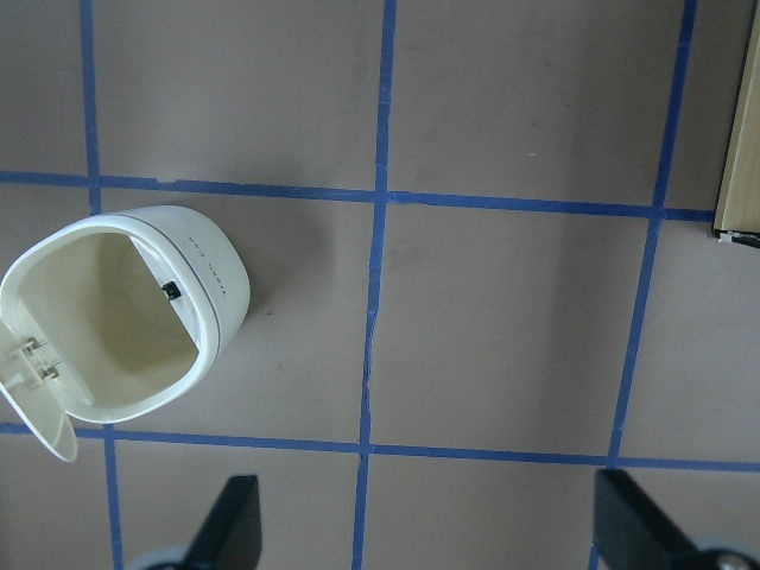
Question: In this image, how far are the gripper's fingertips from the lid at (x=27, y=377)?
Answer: Approx. 0.298 m

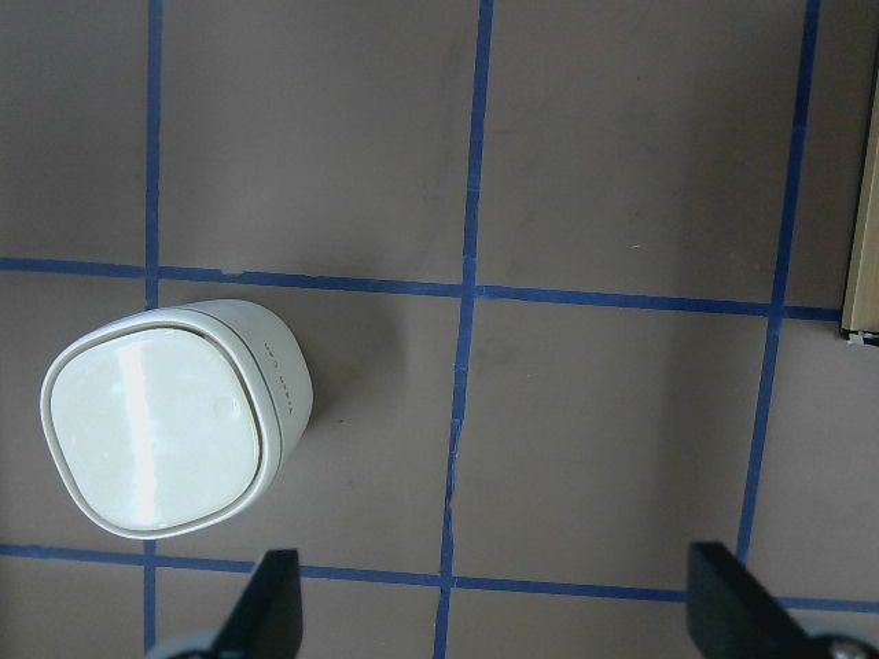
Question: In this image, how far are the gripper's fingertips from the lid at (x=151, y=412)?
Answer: Approx. 0.271 m

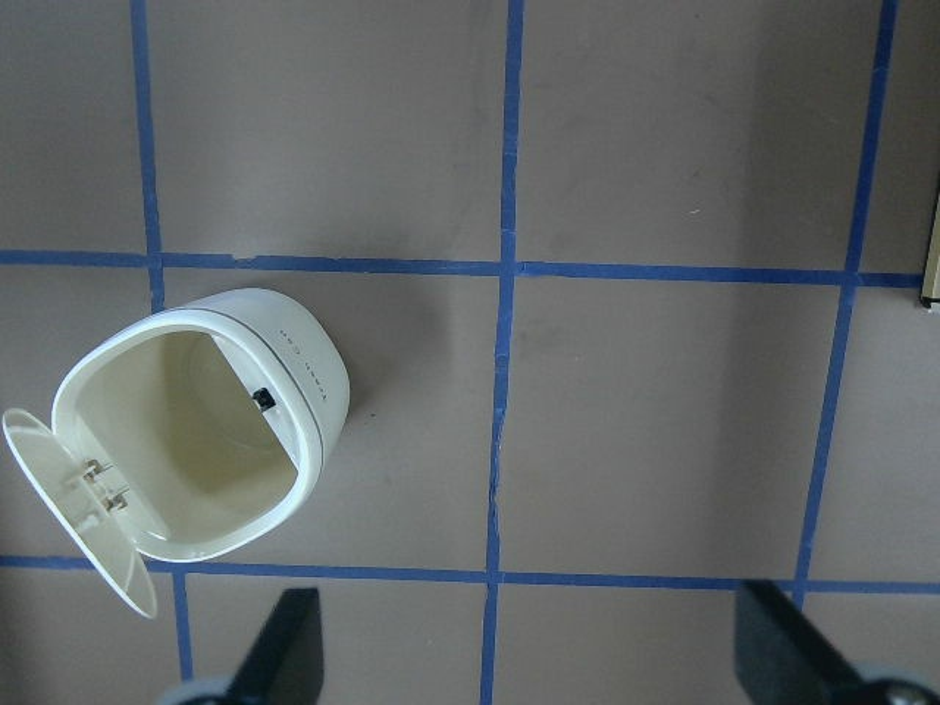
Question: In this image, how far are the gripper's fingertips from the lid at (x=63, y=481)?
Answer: Approx. 0.287 m

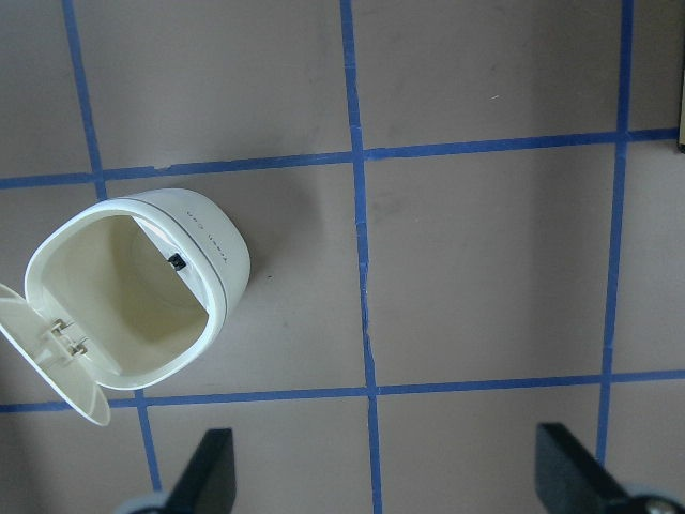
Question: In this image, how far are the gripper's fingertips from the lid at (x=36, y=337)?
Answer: Approx. 0.280 m

